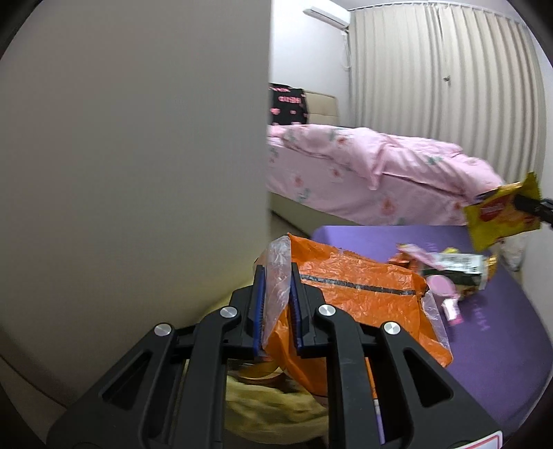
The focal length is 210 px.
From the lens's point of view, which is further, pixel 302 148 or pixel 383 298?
pixel 302 148

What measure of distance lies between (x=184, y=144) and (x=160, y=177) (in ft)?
0.130

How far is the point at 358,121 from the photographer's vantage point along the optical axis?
102.74 inches

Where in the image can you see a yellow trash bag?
(273, 408)

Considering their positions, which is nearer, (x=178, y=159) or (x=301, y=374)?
(x=301, y=374)

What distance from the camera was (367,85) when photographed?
88.93 inches

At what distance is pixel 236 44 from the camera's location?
163 mm

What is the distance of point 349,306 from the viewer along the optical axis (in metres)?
0.116

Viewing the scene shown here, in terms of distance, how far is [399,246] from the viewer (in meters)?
0.402

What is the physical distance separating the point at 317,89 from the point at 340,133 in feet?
6.356

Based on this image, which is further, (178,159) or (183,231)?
(183,231)

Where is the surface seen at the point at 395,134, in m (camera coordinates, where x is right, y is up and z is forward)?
(1.542, 1.097, 2.219)

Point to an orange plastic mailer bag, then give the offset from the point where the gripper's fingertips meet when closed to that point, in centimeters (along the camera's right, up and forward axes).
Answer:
(349,297), offset (4.7, -1.3, -0.9)

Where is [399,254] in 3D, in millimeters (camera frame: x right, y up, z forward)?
(257, -68, 382)

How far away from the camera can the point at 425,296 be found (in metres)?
0.130

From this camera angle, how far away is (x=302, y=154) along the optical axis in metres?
1.175

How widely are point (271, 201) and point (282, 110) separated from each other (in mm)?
1069

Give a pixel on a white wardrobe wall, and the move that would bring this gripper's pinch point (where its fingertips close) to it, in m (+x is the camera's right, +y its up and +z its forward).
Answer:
(138, 155), offset (-0.125, 0.095, 0.031)

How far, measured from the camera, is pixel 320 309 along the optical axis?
7.6 cm

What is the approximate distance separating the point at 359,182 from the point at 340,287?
0.876 meters
